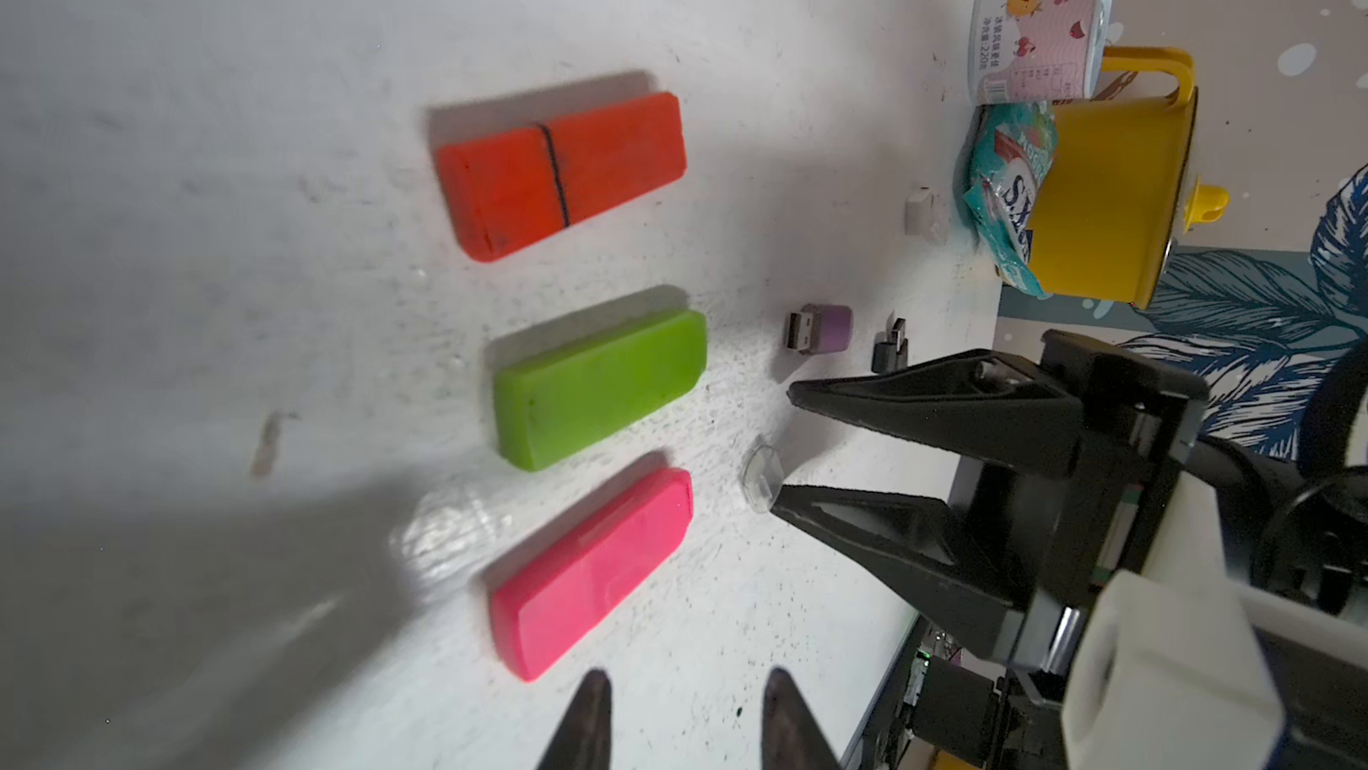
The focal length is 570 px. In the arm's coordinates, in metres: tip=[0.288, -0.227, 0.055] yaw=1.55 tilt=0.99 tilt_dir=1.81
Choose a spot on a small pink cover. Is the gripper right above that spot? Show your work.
Small pink cover: pixel (556, 599)
Where the gripper would land: (551, 620)
Error right in the image ~ 0.002 m
Error up in the image ~ 0.004 m
Image right, in the arm's axes = (cos(yaw), sin(yaw)) = (cos(1.55), sin(1.55)) = (0.021, 1.000)
Image up, in the arm's axes = (-sin(yaw), cos(yaw)) = (-1.000, 0.021)
Move = error right * image right + error up * image up = 0.002 * (0.021, 1.000) + 0.004 * (-1.000, 0.021) = (-0.004, 0.002) m
Goal = tip + move = (0.288, -0.227) + (-0.004, 0.002) = (0.284, -0.225) m
Length of the move = sqrt((-0.004)**2 + 0.002**2) = 0.004 m
Lined up (within 0.02 m)? 0.004 < 0.02, so yes
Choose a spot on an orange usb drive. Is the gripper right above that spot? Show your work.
Orange usb drive: pixel (528, 181)
Where the gripper would land: (551, 620)
Error right in the image ~ -0.001 m
Error up in the image ~ 0.078 m
Image right, in the arm's axes = (cos(yaw), sin(yaw)) = (cos(1.55), sin(1.55)) = (0.021, 1.000)
Image up, in the arm's axes = (-sin(yaw), cos(yaw)) = (-1.000, 0.021)
Move = error right * image right + error up * image up = -0.001 * (0.021, 1.000) + 0.078 * (-1.000, 0.021) = (-0.078, 0.001) m
Goal = tip + move = (0.288, -0.227) + (-0.078, 0.001) = (0.210, -0.226) m
Length of the move = sqrt((-0.078)**2 + 0.001**2) = 0.078 m
Lined up (within 0.02 m)? 0.078 >= 0.02, so no
